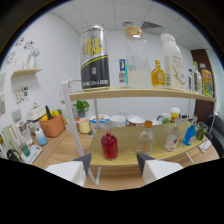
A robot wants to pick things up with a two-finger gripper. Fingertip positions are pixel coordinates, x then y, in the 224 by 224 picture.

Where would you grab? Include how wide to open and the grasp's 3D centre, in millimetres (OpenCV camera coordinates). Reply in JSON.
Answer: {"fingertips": [[97, 140], [119, 131]], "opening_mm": 57, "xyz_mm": [-7, 51, 188]}

